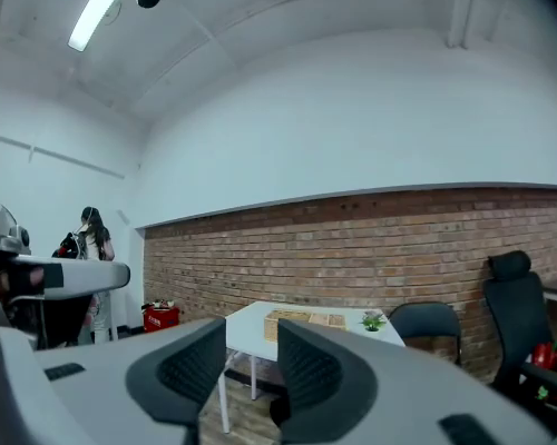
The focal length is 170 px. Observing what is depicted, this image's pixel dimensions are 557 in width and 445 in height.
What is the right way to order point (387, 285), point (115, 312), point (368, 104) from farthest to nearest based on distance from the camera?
point (115, 312)
point (368, 104)
point (387, 285)

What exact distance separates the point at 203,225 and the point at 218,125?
93.3 cm

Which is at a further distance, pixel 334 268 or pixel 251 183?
pixel 251 183

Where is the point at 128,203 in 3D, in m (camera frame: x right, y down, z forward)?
(-1.889, -0.291, 1.649)

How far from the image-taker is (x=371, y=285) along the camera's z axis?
0.89 metres

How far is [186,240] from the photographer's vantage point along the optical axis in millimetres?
1440

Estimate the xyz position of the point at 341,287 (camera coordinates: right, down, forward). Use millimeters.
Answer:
(381, 379, 944)

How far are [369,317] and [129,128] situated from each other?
10.395 feet

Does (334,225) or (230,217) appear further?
(230,217)

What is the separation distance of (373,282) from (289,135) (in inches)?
41.82

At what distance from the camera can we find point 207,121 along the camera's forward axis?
143.9 centimetres

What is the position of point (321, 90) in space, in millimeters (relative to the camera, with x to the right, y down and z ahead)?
(340, -968, 1084)

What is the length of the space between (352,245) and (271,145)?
0.84 m

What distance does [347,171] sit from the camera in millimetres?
931

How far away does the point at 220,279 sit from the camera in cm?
123.1

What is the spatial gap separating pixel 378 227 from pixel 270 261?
2.339ft

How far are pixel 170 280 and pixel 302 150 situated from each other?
1.67m

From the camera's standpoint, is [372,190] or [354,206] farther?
[354,206]

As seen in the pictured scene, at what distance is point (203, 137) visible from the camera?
1412 mm

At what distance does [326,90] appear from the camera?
1.07 meters

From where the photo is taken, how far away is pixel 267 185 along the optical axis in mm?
1081

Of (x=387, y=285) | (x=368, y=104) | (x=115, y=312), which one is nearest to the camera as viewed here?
(x=387, y=285)

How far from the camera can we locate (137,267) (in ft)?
5.27
